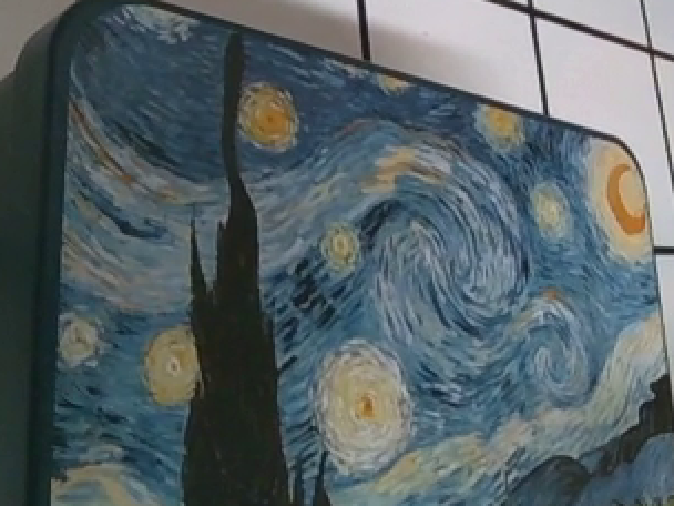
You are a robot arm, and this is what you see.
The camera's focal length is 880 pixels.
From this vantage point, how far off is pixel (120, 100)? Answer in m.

0.138 m

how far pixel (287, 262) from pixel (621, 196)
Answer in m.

0.117 m

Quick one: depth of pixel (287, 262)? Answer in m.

0.155 m

